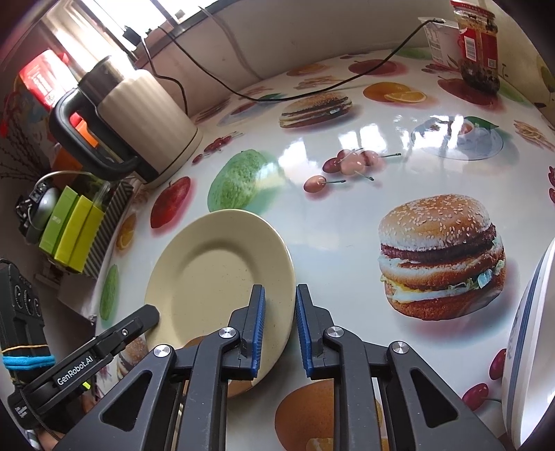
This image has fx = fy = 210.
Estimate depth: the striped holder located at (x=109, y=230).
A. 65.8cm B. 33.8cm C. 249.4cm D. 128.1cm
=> B.
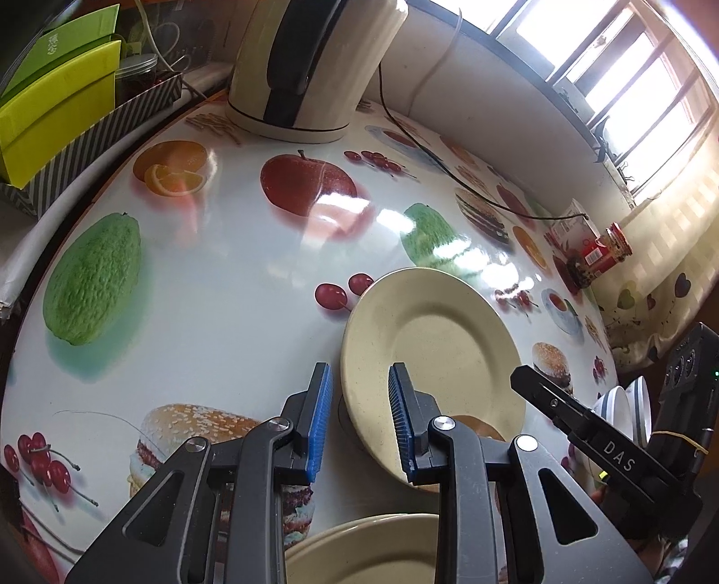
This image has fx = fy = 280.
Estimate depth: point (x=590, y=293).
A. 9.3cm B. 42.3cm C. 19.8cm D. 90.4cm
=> B.
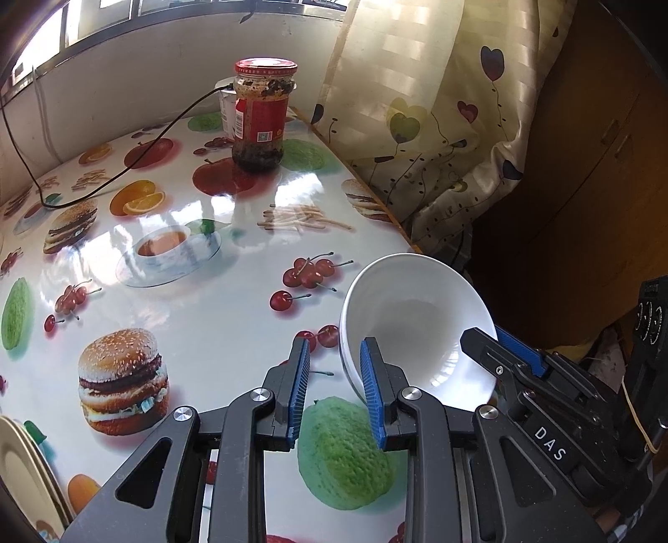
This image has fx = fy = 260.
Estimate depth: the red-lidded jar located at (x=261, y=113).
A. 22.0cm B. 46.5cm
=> A.
